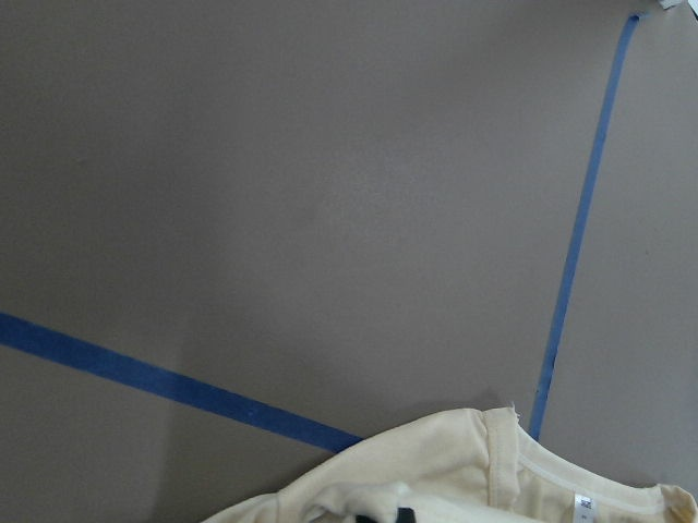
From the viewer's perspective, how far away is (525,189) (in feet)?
1.005

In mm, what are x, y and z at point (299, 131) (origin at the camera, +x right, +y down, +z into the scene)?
(-23, -62, 236)

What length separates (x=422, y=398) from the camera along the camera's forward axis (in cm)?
25.9

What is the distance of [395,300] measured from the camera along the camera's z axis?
25.5 cm

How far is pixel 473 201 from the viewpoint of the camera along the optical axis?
285 millimetres

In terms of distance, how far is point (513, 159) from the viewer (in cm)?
30.3

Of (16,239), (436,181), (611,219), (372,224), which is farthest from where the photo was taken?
(611,219)

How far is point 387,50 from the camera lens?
0.264 meters

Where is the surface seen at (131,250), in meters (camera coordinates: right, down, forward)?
(-0.085, -0.006, 0.197)

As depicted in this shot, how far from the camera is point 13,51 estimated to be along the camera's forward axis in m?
0.183

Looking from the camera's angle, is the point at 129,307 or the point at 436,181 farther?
the point at 436,181

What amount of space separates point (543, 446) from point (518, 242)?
0.121 m

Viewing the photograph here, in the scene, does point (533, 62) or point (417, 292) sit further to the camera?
point (533, 62)

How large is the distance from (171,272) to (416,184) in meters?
0.132

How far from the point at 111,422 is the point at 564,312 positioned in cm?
25.7

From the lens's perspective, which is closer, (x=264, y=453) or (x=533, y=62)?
(x=264, y=453)

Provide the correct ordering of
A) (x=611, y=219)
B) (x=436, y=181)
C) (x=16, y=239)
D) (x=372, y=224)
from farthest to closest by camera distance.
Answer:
1. (x=611, y=219)
2. (x=436, y=181)
3. (x=372, y=224)
4. (x=16, y=239)

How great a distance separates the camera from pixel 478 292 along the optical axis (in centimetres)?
28.2

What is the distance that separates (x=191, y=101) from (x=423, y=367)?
0.167m

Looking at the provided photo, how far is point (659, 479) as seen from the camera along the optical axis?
1.152 feet

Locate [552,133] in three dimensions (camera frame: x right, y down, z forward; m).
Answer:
(0.129, -0.083, 0.322)

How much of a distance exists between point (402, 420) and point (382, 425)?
12 mm

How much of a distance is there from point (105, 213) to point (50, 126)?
0.036 metres
